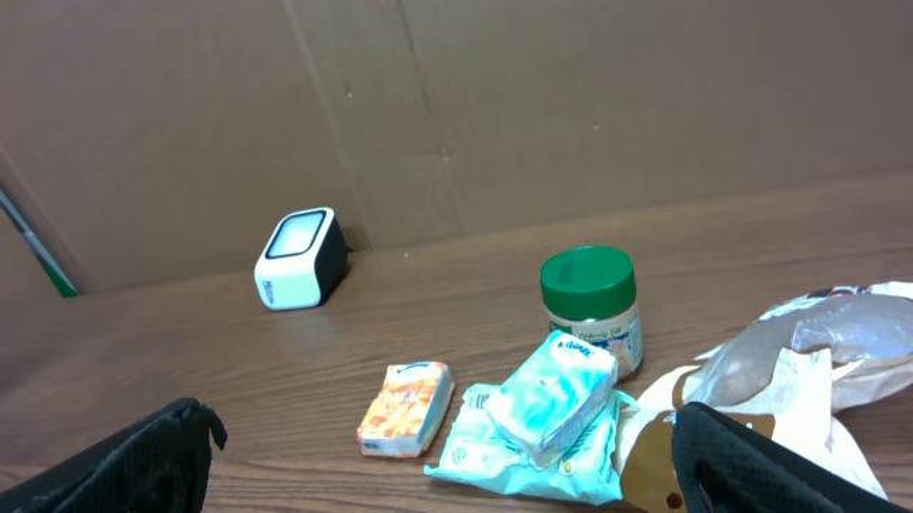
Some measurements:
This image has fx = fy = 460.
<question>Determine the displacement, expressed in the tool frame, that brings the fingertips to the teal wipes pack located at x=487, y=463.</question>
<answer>0.020 m right / 0.162 m down / 0.131 m forward</answer>
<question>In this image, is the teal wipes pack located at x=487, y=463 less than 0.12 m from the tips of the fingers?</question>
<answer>no</answer>
